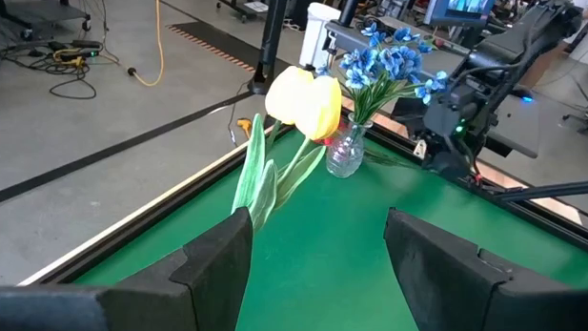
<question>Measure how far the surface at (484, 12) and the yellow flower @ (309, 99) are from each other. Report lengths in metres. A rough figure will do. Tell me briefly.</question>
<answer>It comes to 1.4 metres.</answer>
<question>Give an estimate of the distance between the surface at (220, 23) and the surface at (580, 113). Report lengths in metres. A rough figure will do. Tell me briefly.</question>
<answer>Around 5.3 metres.</answer>
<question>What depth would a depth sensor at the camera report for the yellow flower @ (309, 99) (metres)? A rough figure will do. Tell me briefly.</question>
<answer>The depth is 0.2 metres.</answer>
